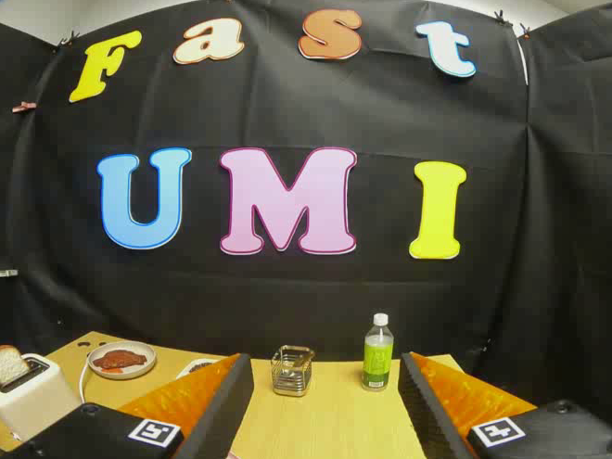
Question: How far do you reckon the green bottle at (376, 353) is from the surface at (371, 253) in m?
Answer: 0.340 meters

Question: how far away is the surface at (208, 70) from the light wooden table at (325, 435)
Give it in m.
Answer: 1.117 meters

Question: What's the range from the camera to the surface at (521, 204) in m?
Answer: 0.830 meters

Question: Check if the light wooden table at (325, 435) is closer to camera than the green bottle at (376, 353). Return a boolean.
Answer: True

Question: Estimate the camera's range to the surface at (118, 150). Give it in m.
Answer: 0.809 meters

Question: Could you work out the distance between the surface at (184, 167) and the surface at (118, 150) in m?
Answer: 0.267 meters

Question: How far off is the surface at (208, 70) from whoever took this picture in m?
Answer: 0.792 meters

